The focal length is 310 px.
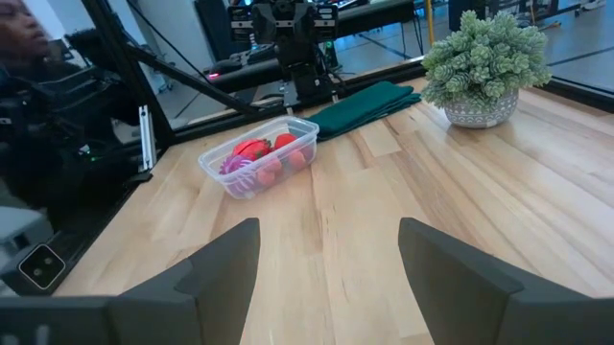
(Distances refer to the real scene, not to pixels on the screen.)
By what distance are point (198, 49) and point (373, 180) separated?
18.082 feet

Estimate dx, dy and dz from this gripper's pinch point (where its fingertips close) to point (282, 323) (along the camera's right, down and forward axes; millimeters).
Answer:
(-29, 105, 150)

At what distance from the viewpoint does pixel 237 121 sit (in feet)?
2.429

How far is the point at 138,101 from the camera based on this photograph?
0.695 meters

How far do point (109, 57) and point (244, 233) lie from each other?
0.813 metres

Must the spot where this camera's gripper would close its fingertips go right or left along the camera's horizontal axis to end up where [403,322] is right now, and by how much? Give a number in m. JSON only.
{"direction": "right", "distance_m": 0.064}

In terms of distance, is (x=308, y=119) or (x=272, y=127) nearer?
(x=272, y=127)

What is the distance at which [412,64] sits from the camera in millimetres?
741

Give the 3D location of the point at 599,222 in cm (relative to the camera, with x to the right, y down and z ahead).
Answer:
(25.4, 4.1, 26.6)

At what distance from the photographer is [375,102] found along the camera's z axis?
594 millimetres

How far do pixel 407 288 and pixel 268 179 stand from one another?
0.247 metres

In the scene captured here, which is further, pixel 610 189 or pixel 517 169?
pixel 517 169

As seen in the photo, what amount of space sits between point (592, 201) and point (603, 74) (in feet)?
10.696

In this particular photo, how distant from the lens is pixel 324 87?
0.714 metres

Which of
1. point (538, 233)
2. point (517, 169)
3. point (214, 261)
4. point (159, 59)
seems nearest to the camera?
point (214, 261)

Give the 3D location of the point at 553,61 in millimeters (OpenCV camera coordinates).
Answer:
(2410, -1104, 2981)

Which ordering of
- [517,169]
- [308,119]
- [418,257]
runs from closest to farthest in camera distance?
[418,257] < [517,169] < [308,119]

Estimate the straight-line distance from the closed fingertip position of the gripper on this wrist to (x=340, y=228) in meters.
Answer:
0.236

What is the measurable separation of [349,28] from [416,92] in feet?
1.522

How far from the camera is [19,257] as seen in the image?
357mm

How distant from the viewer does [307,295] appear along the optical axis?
0.908 ft

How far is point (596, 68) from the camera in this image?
2.650m

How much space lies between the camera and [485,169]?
36.0cm

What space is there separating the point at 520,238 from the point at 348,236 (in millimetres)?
155

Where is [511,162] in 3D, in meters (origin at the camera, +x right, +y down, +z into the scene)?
(0.242, -0.015, 0.359)

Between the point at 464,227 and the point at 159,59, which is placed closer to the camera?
the point at 464,227

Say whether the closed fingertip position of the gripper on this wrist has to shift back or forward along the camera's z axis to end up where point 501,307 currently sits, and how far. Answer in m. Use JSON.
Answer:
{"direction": "back", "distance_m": 0.049}
